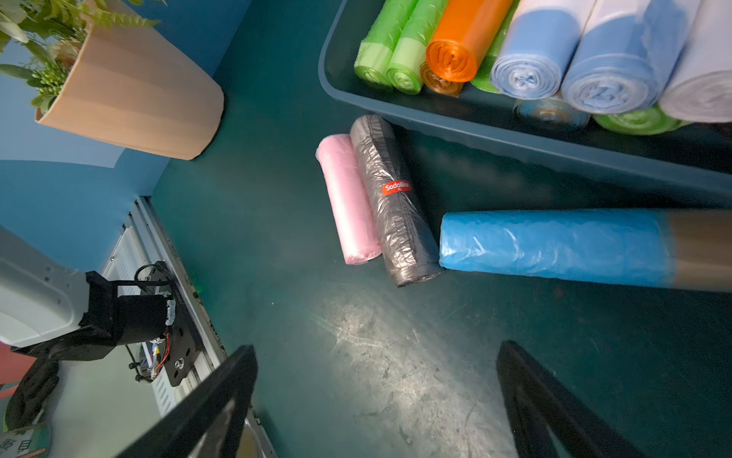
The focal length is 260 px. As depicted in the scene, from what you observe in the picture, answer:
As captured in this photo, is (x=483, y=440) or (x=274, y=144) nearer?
(x=483, y=440)

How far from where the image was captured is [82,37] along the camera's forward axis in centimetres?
33.1

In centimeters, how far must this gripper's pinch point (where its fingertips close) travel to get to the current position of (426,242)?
12.4

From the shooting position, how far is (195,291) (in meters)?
0.419

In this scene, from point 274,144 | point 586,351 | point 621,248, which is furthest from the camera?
point 274,144

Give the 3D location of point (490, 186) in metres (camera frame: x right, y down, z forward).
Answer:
(0.111, -0.027, 0.224)

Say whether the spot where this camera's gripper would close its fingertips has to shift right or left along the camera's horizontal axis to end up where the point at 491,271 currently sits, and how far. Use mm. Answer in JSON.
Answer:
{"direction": "right", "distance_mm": 86}

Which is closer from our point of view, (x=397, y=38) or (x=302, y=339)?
(x=397, y=38)

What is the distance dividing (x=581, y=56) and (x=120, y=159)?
72.3cm

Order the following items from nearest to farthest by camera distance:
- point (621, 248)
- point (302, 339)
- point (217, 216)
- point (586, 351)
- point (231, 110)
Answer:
point (621, 248), point (586, 351), point (302, 339), point (217, 216), point (231, 110)

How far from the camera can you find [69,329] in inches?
11.14

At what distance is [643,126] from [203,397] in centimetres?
27.5

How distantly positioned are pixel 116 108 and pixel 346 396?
1.494 ft

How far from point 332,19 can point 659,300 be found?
45.7 centimetres

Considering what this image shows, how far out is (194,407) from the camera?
0.214ft

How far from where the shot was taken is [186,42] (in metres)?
0.491

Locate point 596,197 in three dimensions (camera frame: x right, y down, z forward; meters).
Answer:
(0.169, -0.015, 0.187)

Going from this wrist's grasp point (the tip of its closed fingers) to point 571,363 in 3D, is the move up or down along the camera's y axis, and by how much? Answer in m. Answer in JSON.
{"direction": "down", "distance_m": 0.040}

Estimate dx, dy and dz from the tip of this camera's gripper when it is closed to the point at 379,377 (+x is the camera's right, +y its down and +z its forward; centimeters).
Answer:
(0.9, 8.4, 14.1)

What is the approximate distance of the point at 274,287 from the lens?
0.322 m

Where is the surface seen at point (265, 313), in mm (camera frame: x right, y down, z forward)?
(-122, 109, 320)

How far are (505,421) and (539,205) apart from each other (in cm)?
15.3

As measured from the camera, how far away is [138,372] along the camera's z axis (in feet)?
1.367

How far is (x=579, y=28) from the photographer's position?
145 mm

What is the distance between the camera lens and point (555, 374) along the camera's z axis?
177 millimetres

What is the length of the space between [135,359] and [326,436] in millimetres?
403

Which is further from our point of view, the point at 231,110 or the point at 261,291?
the point at 231,110
